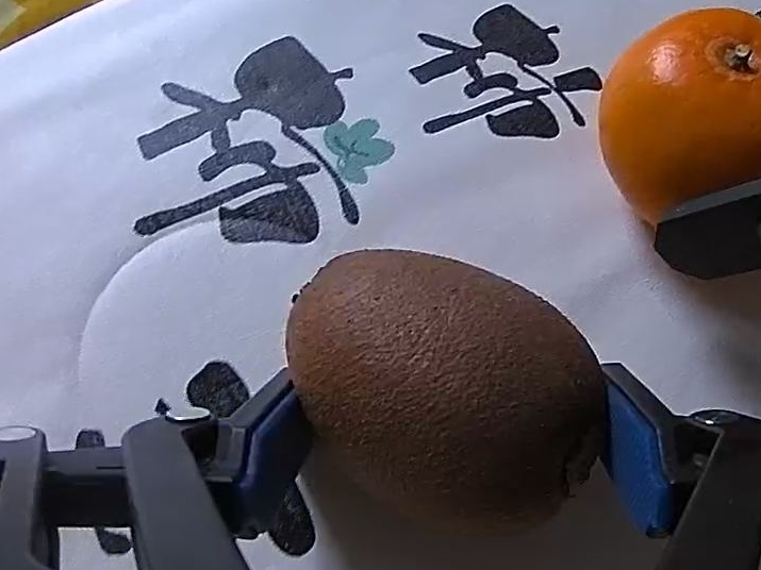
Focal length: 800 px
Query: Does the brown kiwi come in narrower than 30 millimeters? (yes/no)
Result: No.
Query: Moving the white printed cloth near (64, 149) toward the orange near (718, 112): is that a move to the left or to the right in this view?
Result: Right.
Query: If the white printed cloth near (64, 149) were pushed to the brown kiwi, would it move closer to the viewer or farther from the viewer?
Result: Closer.
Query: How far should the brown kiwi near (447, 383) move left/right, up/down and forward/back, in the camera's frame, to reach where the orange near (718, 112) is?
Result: Right by 58 millimeters, up by 48 millimeters and forward by 39 millimeters.
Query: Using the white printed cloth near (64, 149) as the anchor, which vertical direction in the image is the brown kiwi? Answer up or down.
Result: Down.
